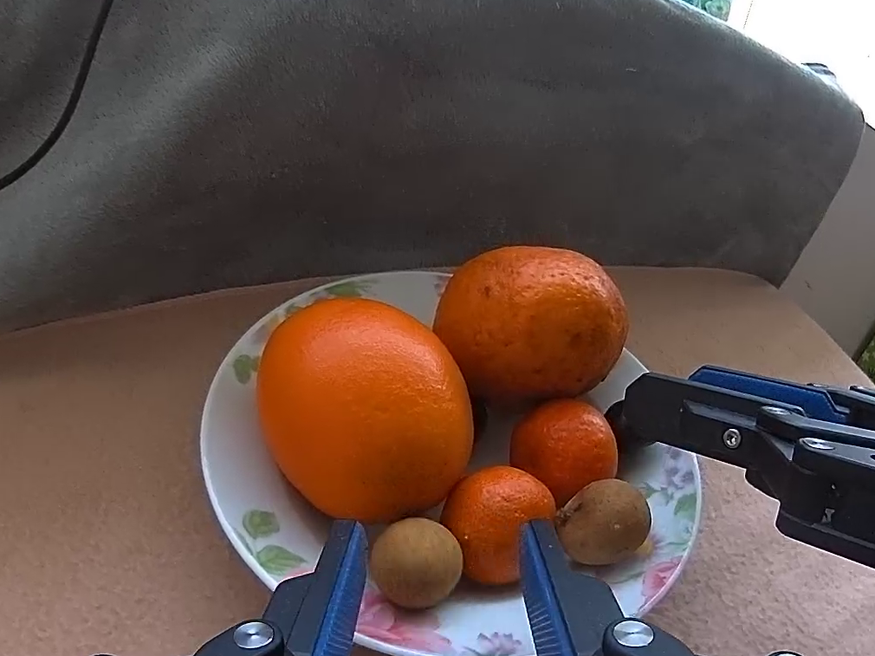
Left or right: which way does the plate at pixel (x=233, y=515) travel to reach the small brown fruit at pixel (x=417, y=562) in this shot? right
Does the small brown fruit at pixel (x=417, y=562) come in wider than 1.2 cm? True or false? true
